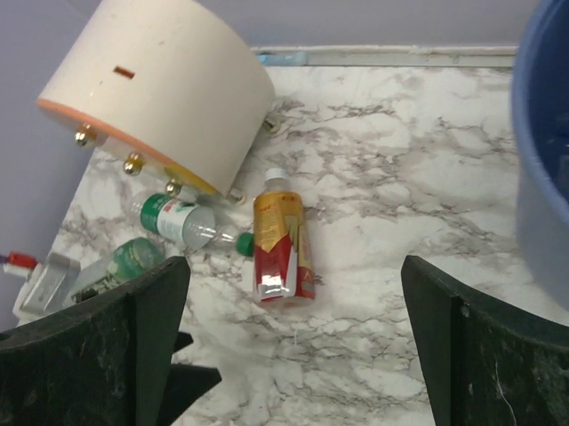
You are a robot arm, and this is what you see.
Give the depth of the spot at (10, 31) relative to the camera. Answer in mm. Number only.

681

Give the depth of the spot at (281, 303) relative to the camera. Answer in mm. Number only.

511

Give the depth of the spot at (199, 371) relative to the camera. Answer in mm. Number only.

344

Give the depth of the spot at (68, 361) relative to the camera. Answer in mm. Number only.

78

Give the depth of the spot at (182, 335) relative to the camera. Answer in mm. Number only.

432

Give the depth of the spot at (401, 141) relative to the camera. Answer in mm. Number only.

506

